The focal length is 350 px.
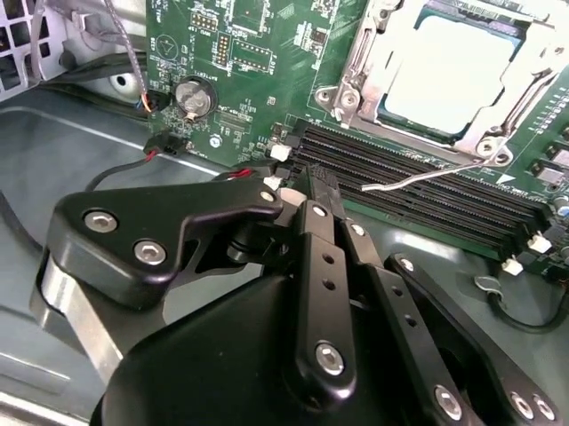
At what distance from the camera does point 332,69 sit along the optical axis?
16.7 cm

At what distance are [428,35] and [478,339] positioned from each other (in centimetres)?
11.8

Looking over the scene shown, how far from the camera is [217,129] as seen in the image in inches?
8.04

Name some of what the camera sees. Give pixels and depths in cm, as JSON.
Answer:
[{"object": "cpu cover", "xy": [364, 49], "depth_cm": 15.3}, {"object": "coin battery", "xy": [193, 97], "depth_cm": 18.7}]

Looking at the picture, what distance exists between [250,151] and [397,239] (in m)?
0.104

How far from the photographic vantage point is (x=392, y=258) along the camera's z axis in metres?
0.122

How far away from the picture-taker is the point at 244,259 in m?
0.111

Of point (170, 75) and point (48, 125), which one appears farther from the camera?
point (48, 125)

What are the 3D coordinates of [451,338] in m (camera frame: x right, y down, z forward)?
(0.046, 0.035, 0.096)

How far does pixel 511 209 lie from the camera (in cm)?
18.9

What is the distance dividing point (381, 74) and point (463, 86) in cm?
3.5

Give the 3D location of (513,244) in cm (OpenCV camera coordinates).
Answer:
(12.7, 1.9, 19.3)

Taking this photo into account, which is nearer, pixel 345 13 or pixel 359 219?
pixel 345 13

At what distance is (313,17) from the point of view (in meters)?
0.155

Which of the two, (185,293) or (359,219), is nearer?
(185,293)

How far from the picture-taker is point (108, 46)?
0.206 meters

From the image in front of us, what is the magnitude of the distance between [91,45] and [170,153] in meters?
0.080

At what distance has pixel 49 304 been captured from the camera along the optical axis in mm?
76
